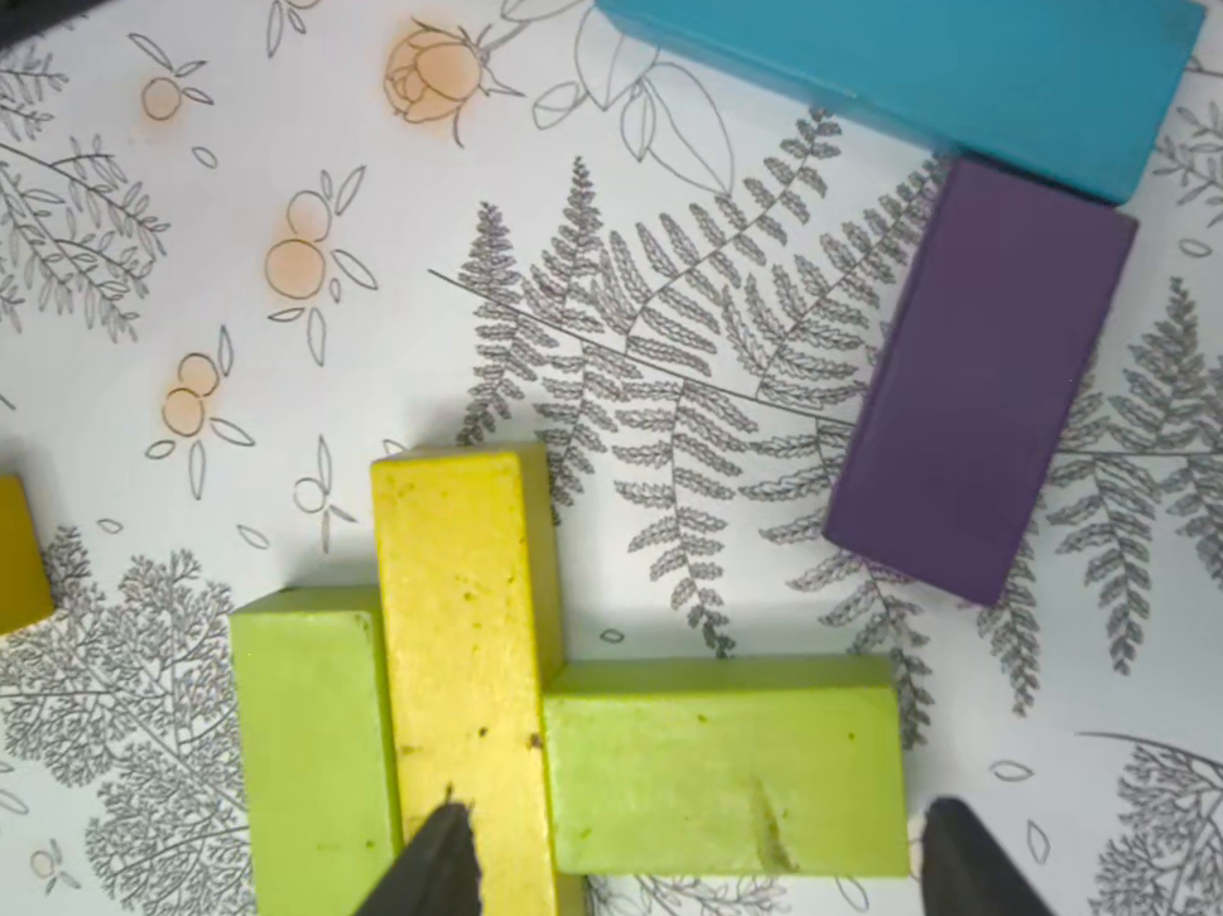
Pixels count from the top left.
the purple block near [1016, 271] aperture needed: 0.028 meters.
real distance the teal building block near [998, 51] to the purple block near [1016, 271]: 0.031 meters.
